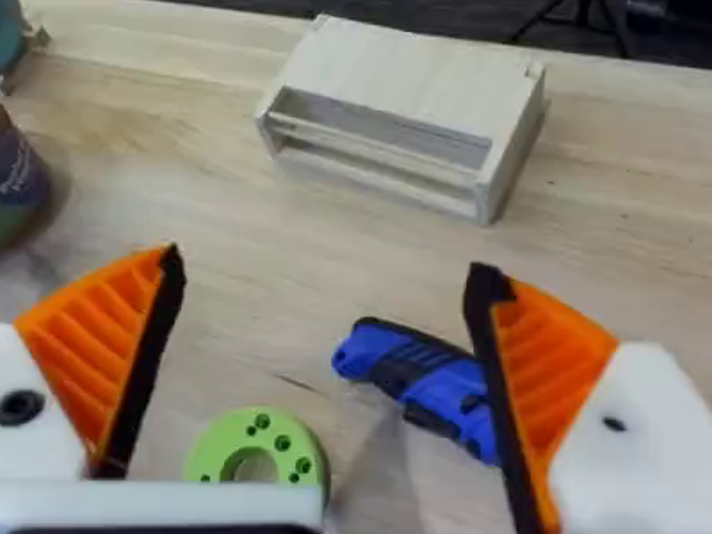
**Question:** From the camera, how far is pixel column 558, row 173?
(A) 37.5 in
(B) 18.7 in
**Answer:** (B) 18.7 in

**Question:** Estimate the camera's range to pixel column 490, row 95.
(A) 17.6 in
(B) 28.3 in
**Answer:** (A) 17.6 in

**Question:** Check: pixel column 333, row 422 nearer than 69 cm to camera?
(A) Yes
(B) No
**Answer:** (A) Yes

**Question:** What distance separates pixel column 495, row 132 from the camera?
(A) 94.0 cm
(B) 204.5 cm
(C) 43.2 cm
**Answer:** (C) 43.2 cm

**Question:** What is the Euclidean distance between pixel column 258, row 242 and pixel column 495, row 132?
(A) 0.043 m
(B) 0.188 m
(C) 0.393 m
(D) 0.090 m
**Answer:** (B) 0.188 m

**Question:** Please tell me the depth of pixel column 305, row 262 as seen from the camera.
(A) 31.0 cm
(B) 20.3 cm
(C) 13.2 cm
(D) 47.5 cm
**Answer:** (D) 47.5 cm

